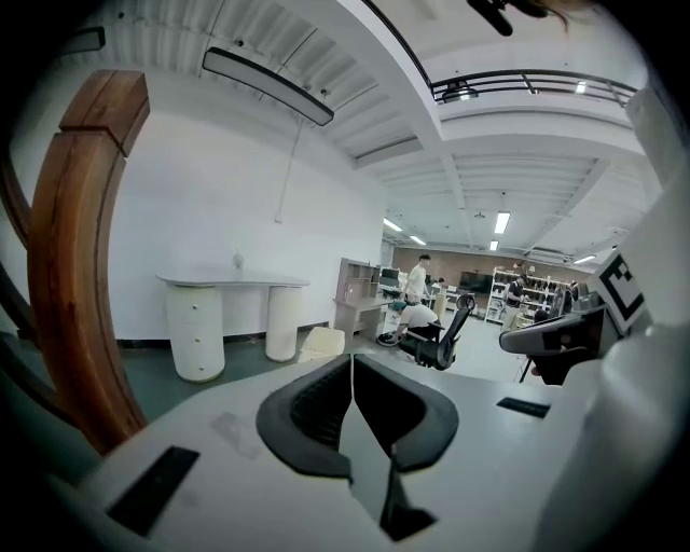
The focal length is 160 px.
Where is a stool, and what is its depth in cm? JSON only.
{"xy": [321, 343], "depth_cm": 102.3}
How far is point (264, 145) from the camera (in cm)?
125.2
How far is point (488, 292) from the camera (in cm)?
445.8
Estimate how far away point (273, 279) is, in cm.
120.0
